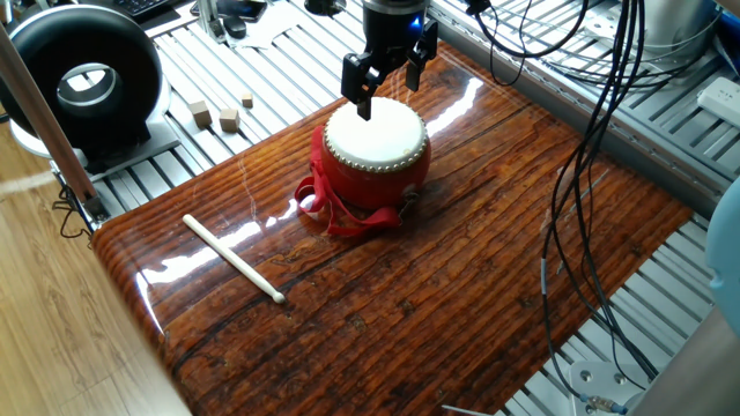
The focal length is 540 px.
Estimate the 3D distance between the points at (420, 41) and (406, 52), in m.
0.061
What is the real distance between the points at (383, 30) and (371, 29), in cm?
1.7
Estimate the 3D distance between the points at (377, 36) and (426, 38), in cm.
10.6
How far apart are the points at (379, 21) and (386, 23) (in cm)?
0.9
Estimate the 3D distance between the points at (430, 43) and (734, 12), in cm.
39.1
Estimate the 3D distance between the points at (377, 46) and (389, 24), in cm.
3.8
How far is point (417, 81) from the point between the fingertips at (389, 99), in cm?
4.8
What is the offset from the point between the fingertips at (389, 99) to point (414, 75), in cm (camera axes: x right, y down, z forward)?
3.5, -3.3, -0.3
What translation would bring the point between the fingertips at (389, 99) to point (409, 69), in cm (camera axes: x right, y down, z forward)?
2.9, -4.1, -0.2
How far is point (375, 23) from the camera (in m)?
0.616
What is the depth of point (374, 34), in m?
0.627
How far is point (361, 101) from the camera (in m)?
0.691
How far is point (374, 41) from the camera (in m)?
0.634
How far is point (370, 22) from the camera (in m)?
0.620
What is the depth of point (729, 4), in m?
0.358
